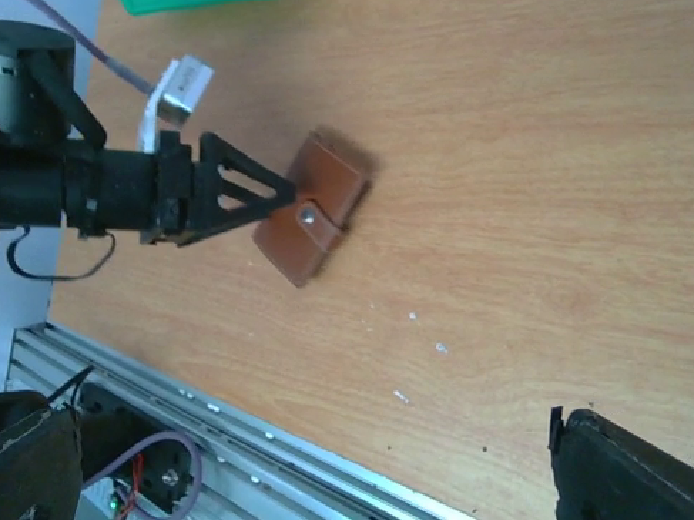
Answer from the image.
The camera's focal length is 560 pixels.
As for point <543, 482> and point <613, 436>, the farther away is point <543, 482>.
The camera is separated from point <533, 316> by 0.339 metres.
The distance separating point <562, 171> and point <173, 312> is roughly 0.382 metres.
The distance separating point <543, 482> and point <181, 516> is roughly 0.321 metres.
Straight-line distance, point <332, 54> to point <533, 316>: 0.260 metres.
